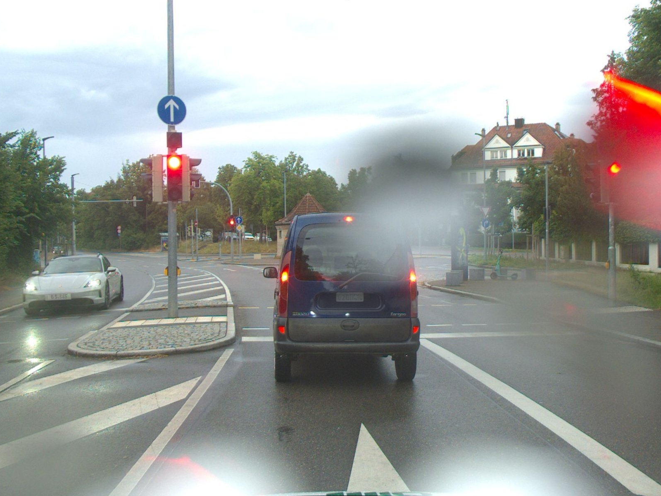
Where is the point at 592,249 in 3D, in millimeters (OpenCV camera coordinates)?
(16946, 86, 42871)

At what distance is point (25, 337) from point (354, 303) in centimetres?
783

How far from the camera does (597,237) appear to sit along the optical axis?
1623 inches

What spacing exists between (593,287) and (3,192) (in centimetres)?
1945

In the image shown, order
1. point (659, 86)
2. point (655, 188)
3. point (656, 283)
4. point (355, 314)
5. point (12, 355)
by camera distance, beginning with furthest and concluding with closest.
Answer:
point (656, 283)
point (655, 188)
point (659, 86)
point (12, 355)
point (355, 314)

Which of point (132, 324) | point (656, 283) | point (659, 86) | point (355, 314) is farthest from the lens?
point (656, 283)

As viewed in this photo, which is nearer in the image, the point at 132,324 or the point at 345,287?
the point at 345,287

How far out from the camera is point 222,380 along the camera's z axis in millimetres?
7471

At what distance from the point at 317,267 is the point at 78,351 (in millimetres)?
4419

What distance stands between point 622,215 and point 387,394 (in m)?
35.6

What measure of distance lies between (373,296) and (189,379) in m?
2.32

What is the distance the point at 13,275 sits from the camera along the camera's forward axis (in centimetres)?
3266

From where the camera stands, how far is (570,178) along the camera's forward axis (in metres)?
44.8

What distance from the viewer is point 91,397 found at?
7010 millimetres

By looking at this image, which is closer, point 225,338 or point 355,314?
point 355,314

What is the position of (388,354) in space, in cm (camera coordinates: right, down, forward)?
(62, 109, 716)

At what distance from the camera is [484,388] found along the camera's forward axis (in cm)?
715

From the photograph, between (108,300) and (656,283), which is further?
(656,283)

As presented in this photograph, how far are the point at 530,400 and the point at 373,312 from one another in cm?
178

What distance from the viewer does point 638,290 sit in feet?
56.9

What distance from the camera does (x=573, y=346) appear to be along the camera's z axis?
997cm

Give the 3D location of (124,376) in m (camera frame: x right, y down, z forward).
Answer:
(-2.38, 1.42, 7.79)

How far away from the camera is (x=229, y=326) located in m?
11.5
